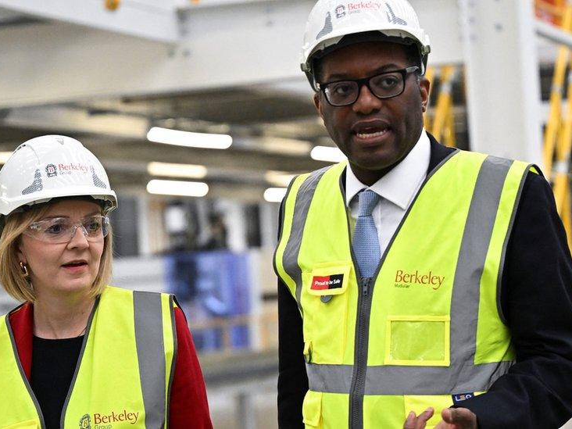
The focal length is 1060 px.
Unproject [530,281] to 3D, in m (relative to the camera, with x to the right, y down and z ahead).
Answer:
(0.50, 0.14, 2.17)

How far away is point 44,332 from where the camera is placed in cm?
284

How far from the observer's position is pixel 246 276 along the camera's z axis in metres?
21.7

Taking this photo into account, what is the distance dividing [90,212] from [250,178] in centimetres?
2054

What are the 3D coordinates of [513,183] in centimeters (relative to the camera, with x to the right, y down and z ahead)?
(49, -7, 228)

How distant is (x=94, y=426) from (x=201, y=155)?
1337 centimetres

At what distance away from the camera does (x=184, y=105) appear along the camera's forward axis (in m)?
11.8

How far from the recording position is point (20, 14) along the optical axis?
23.1 ft

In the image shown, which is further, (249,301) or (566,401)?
(249,301)

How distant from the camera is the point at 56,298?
9.27 feet

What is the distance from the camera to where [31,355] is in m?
2.79

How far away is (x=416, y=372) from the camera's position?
228 centimetres

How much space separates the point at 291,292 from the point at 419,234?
1.38ft

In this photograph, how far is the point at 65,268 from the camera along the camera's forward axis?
9.16 ft

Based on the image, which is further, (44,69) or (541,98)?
(541,98)

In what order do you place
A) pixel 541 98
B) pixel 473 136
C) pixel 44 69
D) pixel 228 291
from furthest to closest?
pixel 228 291 → pixel 541 98 → pixel 44 69 → pixel 473 136

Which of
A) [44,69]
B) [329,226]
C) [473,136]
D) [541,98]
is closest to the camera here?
[329,226]

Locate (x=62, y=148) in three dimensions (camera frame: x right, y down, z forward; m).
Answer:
(-0.62, -0.18, 2.94)

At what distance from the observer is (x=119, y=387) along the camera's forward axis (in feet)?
8.88

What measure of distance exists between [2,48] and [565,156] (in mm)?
4687

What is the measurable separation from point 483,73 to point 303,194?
4330mm

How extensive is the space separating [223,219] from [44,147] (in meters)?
27.0
